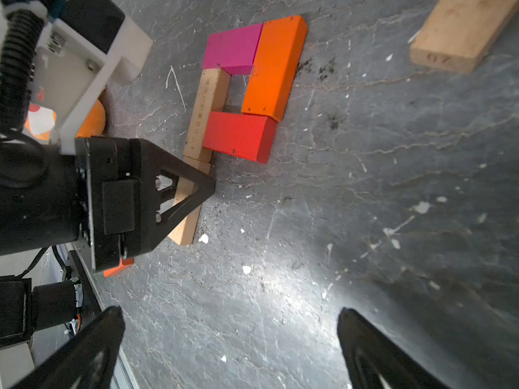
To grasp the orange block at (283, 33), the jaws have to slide right.
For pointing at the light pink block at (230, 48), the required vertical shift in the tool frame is up.
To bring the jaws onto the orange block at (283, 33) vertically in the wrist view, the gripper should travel 0.110 m up.
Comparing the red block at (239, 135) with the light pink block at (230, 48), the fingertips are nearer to the red block.
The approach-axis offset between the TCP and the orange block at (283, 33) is 0.118 m.
